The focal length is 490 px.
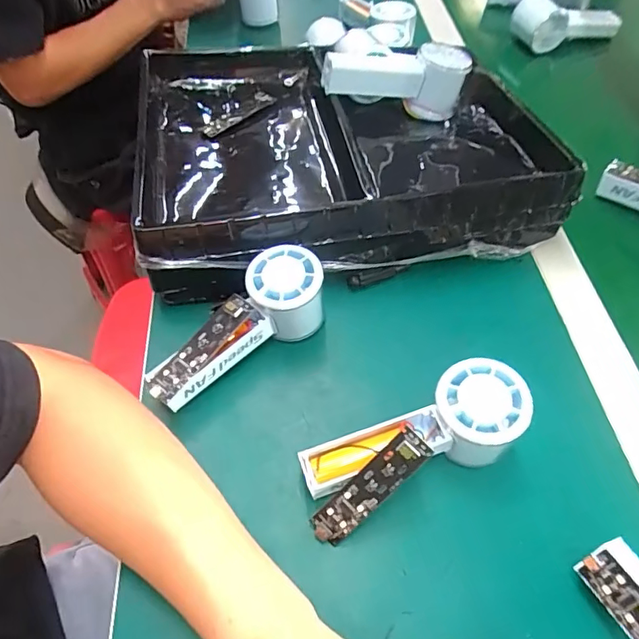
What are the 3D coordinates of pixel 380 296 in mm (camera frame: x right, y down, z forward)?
(53, -20, 425)

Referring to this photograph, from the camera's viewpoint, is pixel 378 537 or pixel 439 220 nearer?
pixel 378 537

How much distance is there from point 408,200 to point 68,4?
654 millimetres

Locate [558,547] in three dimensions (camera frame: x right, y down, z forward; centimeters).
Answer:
(15.4, 14.7, 31.6)

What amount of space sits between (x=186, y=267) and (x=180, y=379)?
94 mm

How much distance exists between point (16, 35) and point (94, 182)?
26.3 centimetres

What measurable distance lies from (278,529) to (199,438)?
88mm

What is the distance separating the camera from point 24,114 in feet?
2.853

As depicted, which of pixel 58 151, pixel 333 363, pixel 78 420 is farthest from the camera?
pixel 58 151

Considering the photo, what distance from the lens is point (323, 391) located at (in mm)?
378

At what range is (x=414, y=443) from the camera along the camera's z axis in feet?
0.968

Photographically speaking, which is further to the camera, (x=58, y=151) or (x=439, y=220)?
(x=58, y=151)

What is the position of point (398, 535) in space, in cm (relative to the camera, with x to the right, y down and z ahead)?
(5.2, 14.1, 31.8)

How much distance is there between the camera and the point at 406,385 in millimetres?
394

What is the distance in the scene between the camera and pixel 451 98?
51.6 centimetres

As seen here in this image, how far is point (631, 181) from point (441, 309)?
0.243 metres

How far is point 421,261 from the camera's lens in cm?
43.4

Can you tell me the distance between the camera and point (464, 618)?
0.293m

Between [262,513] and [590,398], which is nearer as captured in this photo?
[262,513]

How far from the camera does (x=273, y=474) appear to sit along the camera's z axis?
344 mm

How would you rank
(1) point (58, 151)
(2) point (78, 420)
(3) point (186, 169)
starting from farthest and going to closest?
(1) point (58, 151) → (3) point (186, 169) → (2) point (78, 420)

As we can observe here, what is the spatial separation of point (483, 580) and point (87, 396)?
274mm

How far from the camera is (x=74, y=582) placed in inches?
18.22
